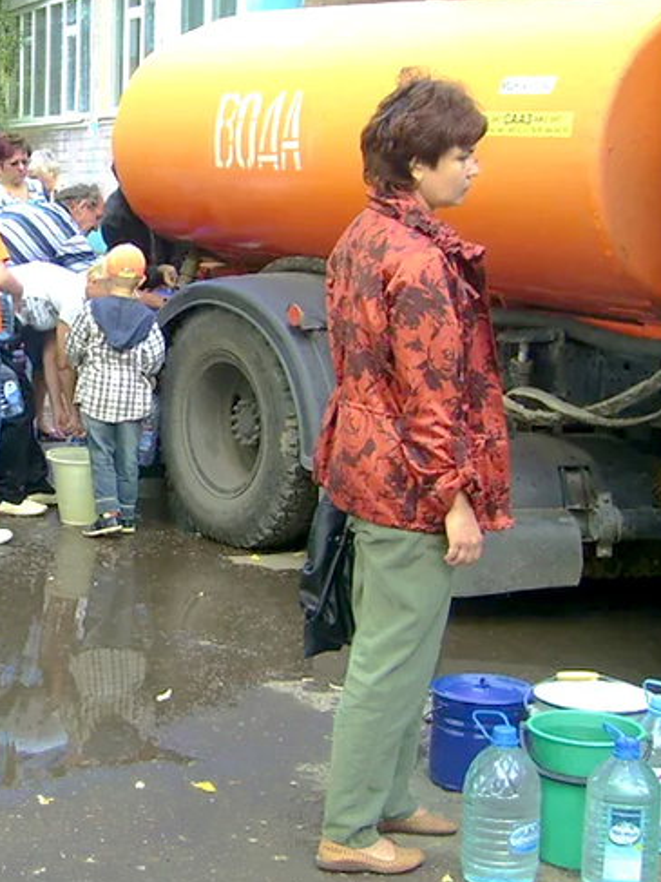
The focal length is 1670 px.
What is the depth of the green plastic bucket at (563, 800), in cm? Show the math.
Edges: (577, 709), (577, 872)
Actual span ~ 40.0 cm
Apparent span = 872 - 709 = 163 px
Depth = focal length * actual span / apparent span = 1670 * 40.0 / 163 = 409.8 cm
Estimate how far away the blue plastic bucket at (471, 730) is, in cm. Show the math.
Edges: (460, 673), (460, 792)
Actual span ~ 32.3 cm
Apparent span = 792 - 673 = 119 px
Depth = focal length * actual span / apparent span = 1670 * 32.3 / 119 = 453.3 cm
